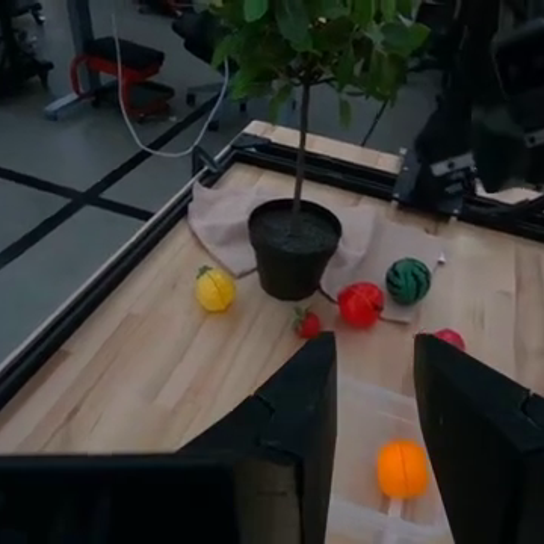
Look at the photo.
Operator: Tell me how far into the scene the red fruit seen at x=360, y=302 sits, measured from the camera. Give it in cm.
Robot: 61.6 cm.
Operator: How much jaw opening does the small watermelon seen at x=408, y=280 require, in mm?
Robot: 58 mm.
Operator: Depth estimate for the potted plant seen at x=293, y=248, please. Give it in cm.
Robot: 61.1 cm.
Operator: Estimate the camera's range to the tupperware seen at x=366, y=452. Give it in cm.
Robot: 51.1 cm.
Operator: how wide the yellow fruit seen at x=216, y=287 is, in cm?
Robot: 4.8 cm.
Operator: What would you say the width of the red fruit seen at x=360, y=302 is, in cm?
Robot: 5.7 cm.
